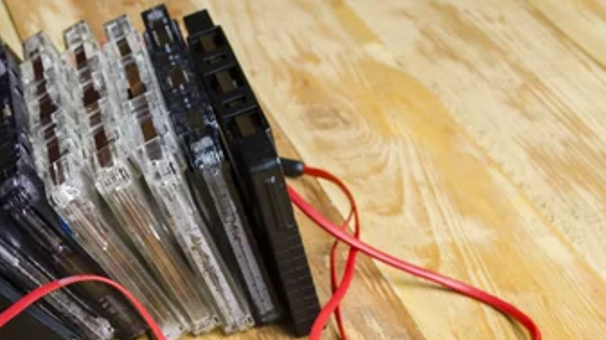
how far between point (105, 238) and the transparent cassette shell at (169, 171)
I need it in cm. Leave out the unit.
2.8

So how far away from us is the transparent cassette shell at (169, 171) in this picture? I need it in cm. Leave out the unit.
52.1

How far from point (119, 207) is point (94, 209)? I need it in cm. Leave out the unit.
0.7

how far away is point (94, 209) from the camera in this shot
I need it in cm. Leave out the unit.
52.7

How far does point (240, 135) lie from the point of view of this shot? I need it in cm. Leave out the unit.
52.3

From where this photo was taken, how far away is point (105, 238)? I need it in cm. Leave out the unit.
53.5

